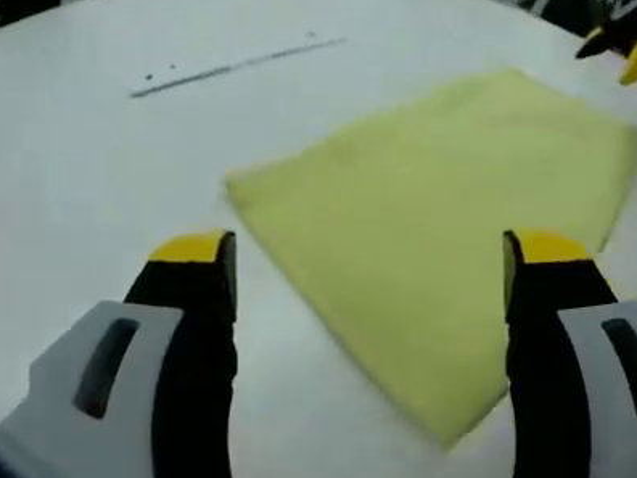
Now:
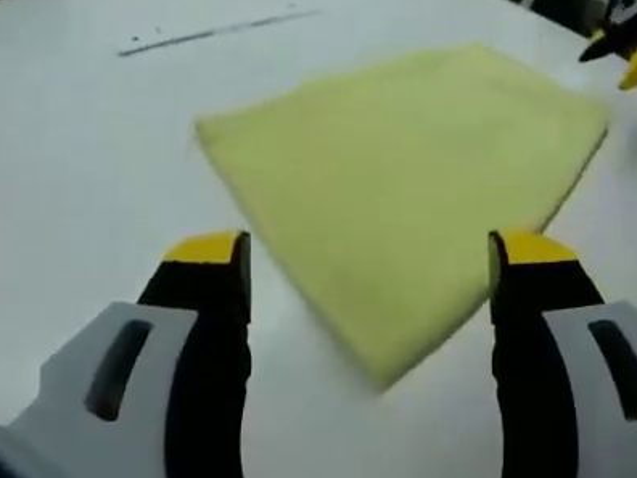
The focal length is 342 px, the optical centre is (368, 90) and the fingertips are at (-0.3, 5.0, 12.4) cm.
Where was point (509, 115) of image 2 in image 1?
[547, 149]
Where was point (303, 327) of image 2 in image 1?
[336, 368]
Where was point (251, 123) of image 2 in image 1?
[284, 177]
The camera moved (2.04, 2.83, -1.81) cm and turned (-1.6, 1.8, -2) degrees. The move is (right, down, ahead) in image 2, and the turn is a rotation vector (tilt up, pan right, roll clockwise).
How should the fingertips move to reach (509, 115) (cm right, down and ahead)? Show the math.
In image 1: (547, 149)
Lens distortion: too large to triangulate
Estimated depth: about 30.8 cm
Right of the camera: about 13.5 cm
Down from the camera: about 2.4 cm
Offset = (right, down, depth) - fingertips = (13.5, 2.4, 30.8) - (-0.3, 5.0, 12.4) = (13.8, -2.6, 18.4) cm
Is that point where the fingertips would close? no
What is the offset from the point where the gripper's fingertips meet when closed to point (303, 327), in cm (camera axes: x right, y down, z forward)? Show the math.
In image 1: (336, 368)
Lens distortion: too large to triangulate
Estimated depth: about 13.2 cm
Right of the camera: about -3.1 cm
Down from the camera: about 11.3 cm
Offset = (right, down, depth) - fingertips = (-3.1, 11.3, 13.2) - (-0.3, 5.0, 12.4) = (-2.8, 6.3, 0.8) cm
Is that point where the fingertips would close? no
